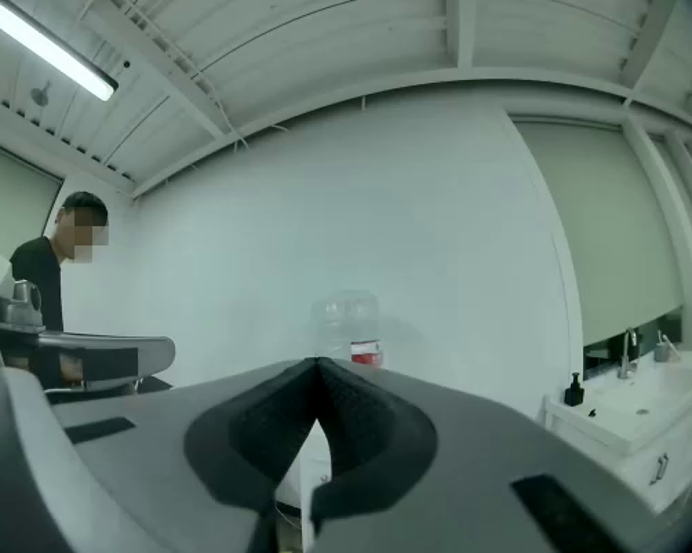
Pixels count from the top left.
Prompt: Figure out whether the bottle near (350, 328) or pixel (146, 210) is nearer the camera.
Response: the bottle near (350, 328)

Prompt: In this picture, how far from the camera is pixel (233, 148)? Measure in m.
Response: 1.557 meters

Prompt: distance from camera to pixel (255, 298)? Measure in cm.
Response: 116.8 centimeters

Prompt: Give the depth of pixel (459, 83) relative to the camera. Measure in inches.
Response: 43.6 inches

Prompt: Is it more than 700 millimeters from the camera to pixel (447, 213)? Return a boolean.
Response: true

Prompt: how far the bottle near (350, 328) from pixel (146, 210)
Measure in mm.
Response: 2908 millimeters

